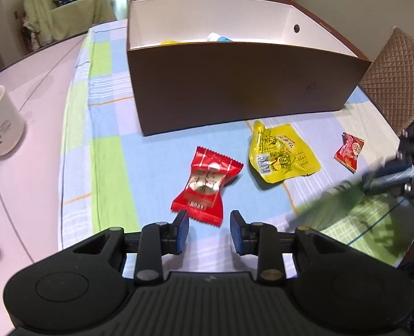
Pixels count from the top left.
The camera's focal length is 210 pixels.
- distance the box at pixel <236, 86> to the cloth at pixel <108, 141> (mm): 168
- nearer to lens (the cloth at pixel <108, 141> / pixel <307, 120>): cloth at pixel <108, 141>
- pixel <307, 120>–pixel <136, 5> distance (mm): 363
